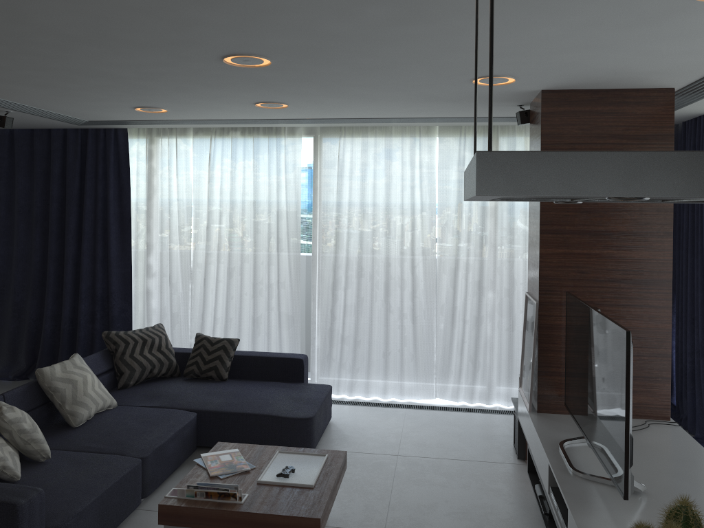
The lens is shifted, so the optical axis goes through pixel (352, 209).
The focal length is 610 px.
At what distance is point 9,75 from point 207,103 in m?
1.31

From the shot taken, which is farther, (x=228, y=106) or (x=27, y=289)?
(x=27, y=289)

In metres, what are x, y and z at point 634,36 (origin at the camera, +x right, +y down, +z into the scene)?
(1.23, -0.76, 2.65)

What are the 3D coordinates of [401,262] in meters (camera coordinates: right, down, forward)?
(0.46, 0.49, 5.65)

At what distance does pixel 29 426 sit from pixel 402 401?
3.21m

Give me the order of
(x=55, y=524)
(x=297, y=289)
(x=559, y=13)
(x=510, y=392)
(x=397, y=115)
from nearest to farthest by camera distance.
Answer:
(x=559, y=13)
(x=55, y=524)
(x=397, y=115)
(x=510, y=392)
(x=297, y=289)

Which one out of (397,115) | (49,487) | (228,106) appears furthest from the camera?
(397,115)

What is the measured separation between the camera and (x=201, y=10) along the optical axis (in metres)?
2.38

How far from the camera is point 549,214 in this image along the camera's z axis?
3841mm

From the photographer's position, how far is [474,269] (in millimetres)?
5595

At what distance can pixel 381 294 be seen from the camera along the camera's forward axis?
5.72 metres

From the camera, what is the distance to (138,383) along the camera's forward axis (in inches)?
197

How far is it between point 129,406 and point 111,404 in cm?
15

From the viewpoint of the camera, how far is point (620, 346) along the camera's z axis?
8.53 ft

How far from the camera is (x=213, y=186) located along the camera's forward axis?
594 cm

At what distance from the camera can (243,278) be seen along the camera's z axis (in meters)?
5.92

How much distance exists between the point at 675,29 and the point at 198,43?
6.91 ft

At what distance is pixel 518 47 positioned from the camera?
2.85 m

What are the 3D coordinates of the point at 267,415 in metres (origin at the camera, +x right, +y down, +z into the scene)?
(-0.61, 1.48, 4.36)

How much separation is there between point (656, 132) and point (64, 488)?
3.91 meters

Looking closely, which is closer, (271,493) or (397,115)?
(271,493)

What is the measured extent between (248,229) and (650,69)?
3881 mm
